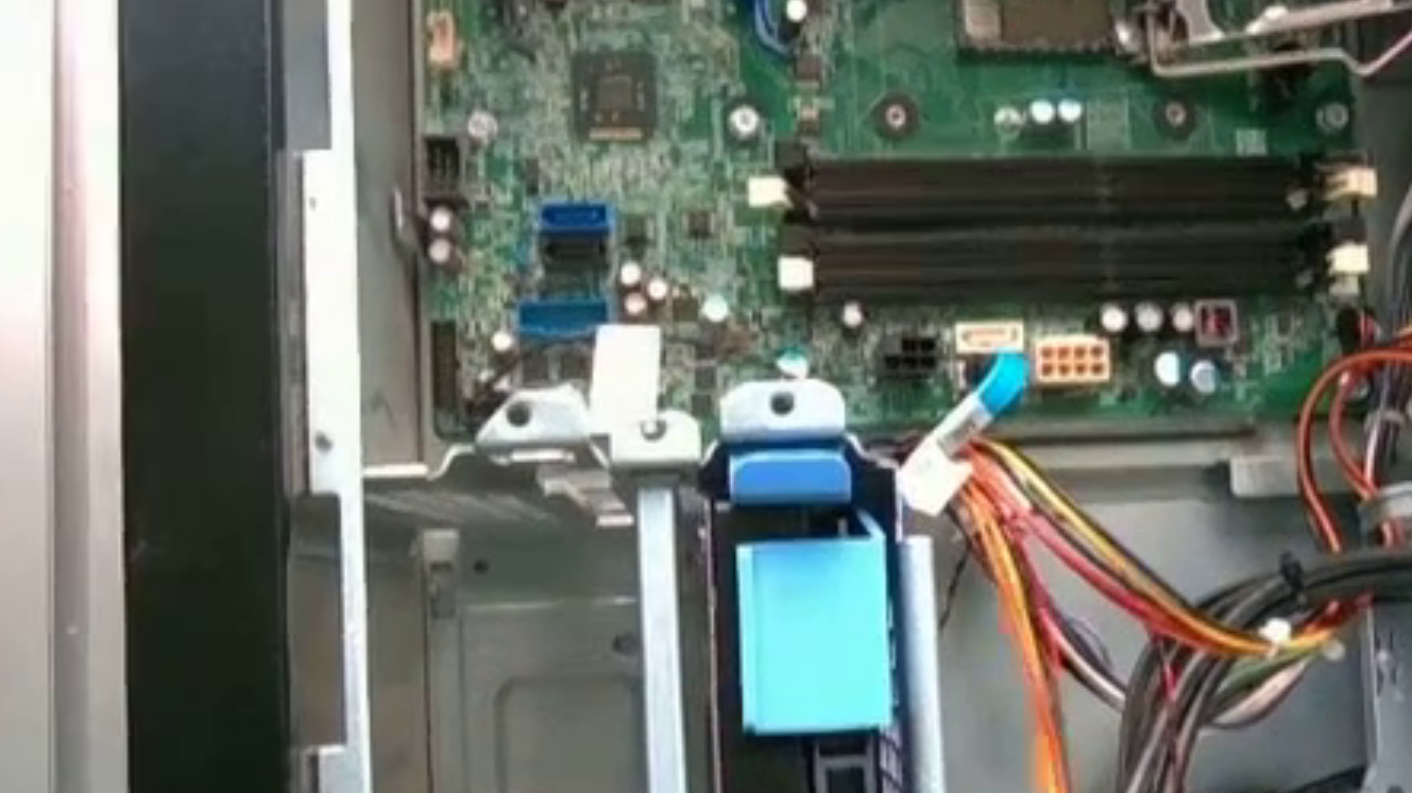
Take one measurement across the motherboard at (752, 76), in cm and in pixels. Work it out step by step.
Physical size ≈ 24.4 cm
Endpoints: (422, 76), (1346, 76)
Size in the image = 1346 − 422 = 924 px
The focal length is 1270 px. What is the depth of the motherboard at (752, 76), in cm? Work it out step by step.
Depth = focal length × physical size / size in the image = 1270 × 24.4 / 924 = 33.5 cm
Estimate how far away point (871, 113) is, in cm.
32.7
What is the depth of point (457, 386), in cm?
31.1
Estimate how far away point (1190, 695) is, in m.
0.285
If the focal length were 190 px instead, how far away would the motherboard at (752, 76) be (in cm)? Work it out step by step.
Depth = focal length × physical size / size in the image = 190 × 24.4 / 924 = 5.0 cm
